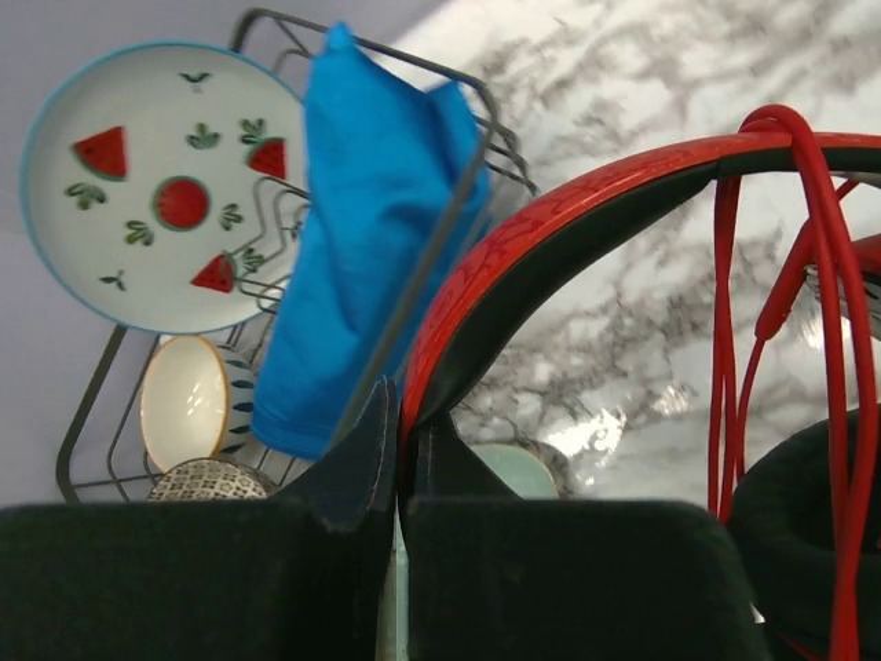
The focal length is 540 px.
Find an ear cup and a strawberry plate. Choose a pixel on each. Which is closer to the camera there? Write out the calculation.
Ear cup: pixel (781, 515), depth: about 15.8 cm
Strawberry plate: pixel (163, 164), depth: about 36.2 cm
Compare the depths: 15.8 < 36.2
Closer to the camera: ear cup
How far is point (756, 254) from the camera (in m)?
0.316
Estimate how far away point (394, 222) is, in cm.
28.6
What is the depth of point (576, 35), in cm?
38.2
